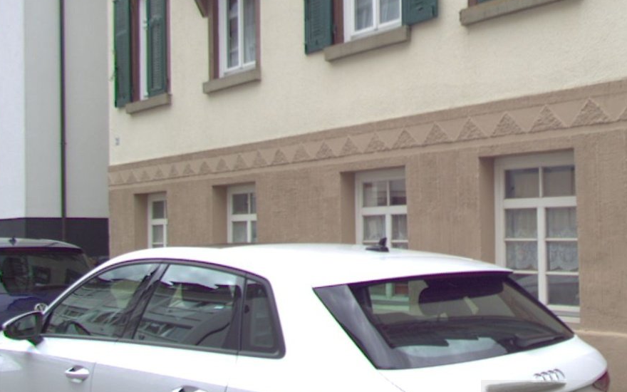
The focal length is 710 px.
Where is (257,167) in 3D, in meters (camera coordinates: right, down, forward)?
(-0.64, -0.33, 8.70)

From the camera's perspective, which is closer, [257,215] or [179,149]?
[257,215]

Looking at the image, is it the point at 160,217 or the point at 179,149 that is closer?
the point at 179,149

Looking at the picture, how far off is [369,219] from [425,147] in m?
1.34

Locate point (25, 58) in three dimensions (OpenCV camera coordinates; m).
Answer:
(-5.28, -2.49, 14.20)

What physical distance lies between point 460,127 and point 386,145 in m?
0.91

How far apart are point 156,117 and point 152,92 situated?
363 millimetres

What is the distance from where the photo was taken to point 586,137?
5367 mm

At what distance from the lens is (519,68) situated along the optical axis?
5889 millimetres

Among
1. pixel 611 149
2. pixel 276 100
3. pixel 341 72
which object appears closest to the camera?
pixel 611 149

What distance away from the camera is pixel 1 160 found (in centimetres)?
1496

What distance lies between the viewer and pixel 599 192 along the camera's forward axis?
529 centimetres

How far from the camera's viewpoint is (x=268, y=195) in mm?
8535

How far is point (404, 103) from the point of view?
6891 mm

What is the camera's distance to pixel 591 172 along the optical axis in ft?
17.6

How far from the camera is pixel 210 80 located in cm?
943

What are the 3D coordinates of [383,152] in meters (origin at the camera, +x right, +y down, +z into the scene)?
(0.71, -0.42, 7.10)

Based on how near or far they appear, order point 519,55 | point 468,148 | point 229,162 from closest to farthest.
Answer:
point 519,55, point 468,148, point 229,162

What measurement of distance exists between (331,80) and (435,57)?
1446mm

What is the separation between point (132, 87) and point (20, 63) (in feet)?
13.5

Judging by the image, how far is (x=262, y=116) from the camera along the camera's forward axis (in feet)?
28.5

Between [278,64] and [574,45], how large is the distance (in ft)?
12.7
